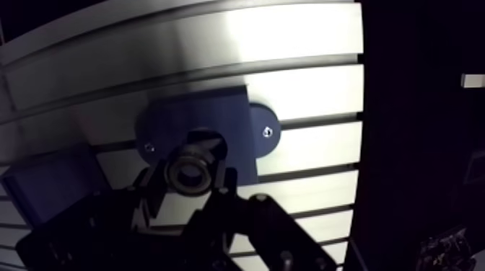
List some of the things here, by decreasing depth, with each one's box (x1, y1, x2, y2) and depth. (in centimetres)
- white block: [0, 201, 25, 225], 27.5 cm
- white block: [257, 123, 362, 176], 23.3 cm
- white block: [0, 123, 26, 162], 22.9 cm
- white block: [18, 107, 85, 155], 22.2 cm
- white block: [71, 65, 364, 145], 21.1 cm
- blue mounting block: [136, 86, 258, 185], 19.5 cm

